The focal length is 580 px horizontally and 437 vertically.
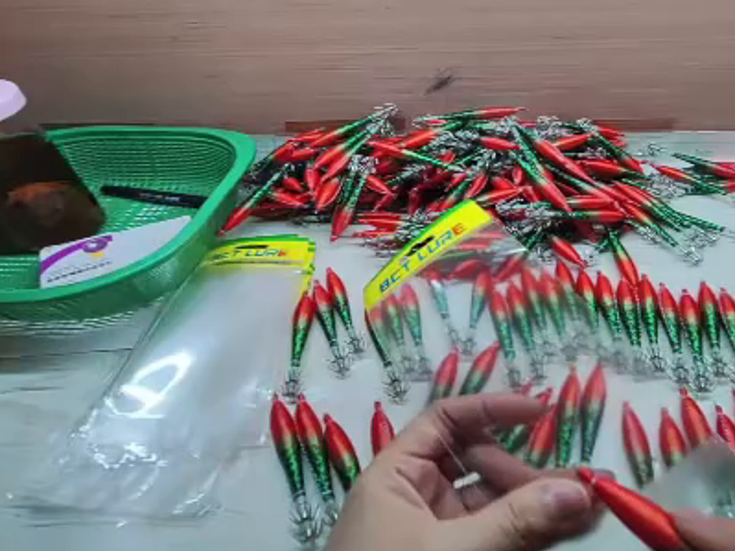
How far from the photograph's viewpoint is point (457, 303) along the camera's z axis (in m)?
0.471

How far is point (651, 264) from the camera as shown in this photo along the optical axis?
47.2cm

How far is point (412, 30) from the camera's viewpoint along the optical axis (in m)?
0.451

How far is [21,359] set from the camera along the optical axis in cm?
50.4

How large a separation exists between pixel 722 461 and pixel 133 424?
353mm

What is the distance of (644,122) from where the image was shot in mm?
521

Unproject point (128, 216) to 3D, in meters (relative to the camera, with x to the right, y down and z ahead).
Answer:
(-0.233, -0.081, 0.609)

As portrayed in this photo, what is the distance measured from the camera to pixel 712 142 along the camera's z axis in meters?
0.539

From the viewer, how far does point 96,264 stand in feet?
1.734

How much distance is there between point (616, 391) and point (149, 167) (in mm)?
511

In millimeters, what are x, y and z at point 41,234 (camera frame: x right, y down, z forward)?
(-291, -55, 575)

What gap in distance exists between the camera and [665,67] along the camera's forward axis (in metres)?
0.454

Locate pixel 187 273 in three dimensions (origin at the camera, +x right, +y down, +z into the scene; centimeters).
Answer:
(-14.4, -0.7, 51.6)

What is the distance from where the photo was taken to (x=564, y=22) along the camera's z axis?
424 mm
